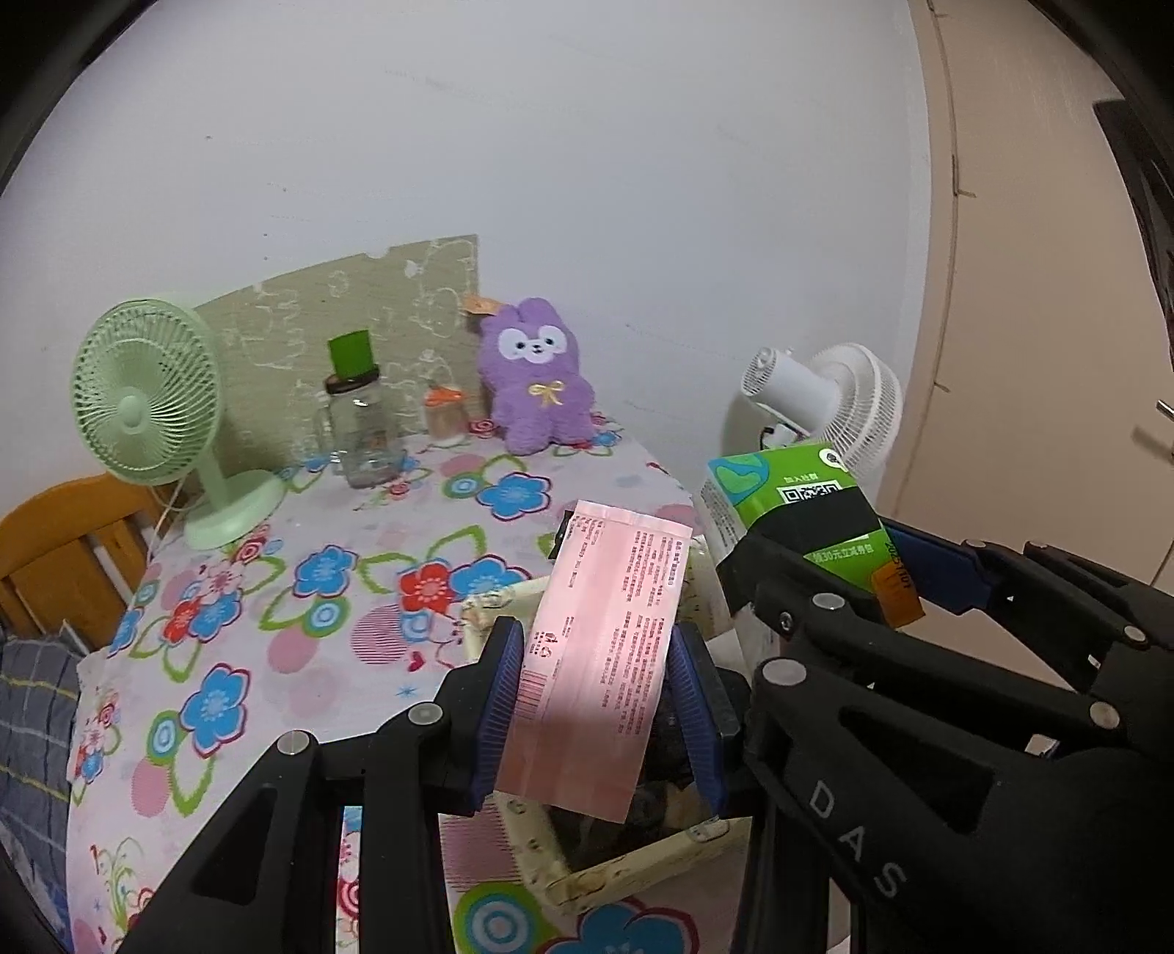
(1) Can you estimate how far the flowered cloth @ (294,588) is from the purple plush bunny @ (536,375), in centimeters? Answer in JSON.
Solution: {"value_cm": 37.4}
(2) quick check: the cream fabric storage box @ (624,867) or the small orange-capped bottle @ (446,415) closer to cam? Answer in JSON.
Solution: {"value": "cream fabric storage box"}
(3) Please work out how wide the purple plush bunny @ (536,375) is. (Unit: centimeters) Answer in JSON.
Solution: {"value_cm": 12.4}
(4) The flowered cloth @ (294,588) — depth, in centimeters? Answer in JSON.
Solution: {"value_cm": 36.8}
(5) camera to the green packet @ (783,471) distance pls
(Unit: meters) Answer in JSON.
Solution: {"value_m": 0.134}
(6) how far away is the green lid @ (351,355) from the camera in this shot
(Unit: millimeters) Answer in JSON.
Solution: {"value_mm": 436}
